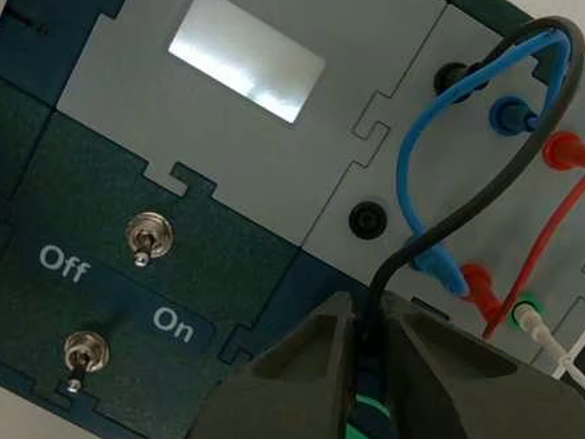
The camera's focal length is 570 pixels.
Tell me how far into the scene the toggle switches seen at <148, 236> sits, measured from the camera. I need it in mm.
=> about 208 mm
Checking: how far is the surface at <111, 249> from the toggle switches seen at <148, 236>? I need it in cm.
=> about 1.7 cm
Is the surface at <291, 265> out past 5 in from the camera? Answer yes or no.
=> yes
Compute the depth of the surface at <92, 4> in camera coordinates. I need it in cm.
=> about 19.4 cm
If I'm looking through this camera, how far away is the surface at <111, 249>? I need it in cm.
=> about 21.4 cm
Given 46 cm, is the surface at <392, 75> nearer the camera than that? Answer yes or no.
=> yes
